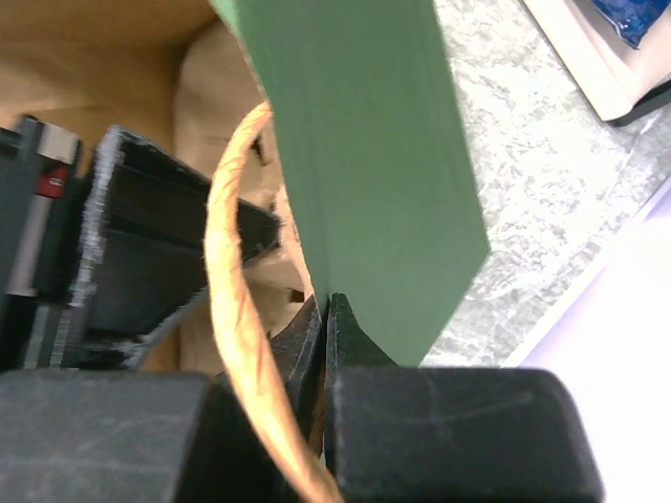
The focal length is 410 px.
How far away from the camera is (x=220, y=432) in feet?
0.122

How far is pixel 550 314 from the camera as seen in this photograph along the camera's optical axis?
0.457 metres

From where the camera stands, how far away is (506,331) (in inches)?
17.75

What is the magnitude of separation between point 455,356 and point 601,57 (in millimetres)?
325

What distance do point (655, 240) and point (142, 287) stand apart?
526 millimetres

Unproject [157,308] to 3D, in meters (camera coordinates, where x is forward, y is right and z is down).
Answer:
(0.128, -0.058, 0.019)

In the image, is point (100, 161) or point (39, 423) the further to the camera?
point (100, 161)

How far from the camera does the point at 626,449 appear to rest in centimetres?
36.1

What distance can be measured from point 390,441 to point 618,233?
1.684 ft

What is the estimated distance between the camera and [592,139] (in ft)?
1.382

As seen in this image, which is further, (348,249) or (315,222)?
(348,249)

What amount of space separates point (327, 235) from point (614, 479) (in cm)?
38.5

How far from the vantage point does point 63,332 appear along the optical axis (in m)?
0.102

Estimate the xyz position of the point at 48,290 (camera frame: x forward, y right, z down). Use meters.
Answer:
(0.105, -0.076, 0.011)

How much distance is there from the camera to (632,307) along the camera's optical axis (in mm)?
433

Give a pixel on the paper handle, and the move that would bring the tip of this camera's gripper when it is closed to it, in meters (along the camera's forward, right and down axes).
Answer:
(226, 262), offset (-0.071, -0.017, -0.016)

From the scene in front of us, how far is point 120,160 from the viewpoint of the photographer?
120 mm

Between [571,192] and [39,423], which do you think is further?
[571,192]

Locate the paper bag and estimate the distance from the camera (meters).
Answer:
(363, 157), 0.172 meters
